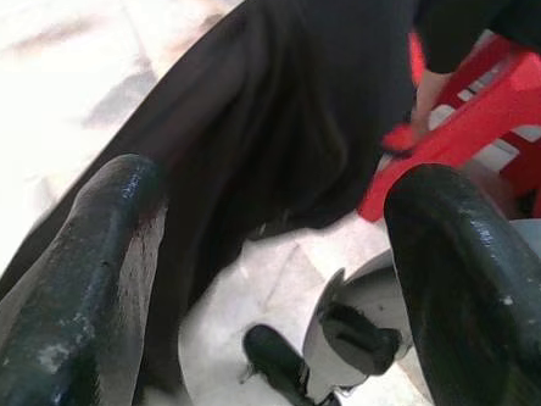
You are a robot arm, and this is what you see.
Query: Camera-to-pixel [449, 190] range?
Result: Around 8.7 centimetres.
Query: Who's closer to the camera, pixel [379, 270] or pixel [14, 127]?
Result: Pixel [379, 270].
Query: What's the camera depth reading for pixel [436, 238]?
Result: Around 8.1 centimetres.
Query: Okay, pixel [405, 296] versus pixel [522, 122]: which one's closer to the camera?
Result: Pixel [405, 296].
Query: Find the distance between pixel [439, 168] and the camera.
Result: Around 9.6 centimetres.
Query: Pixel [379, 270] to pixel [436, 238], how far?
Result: Around 36.3 centimetres.
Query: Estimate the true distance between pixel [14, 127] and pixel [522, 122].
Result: Around 84.3 centimetres.
